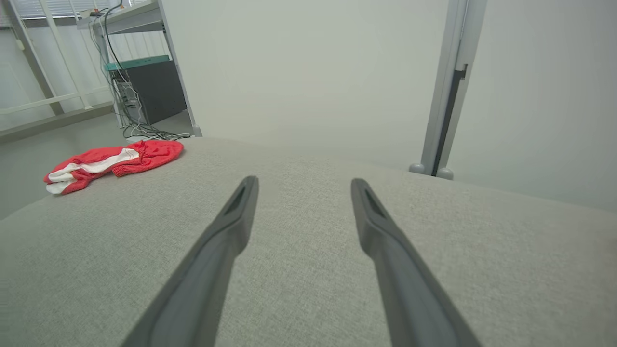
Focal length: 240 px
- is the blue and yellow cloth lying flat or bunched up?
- It's bunched up, but the cloth is red and white, not blue and yellow.
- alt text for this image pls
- Open gripper over a grey surface, with a crumpled piece of fabric off to the left.
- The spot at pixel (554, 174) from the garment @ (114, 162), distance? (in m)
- Approx. 0.924 meters.
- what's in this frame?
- Two grey gripper fingers point across a mostly bare grey surface toward white panels, with a crumpled cloth item at the left and some cables behind it.
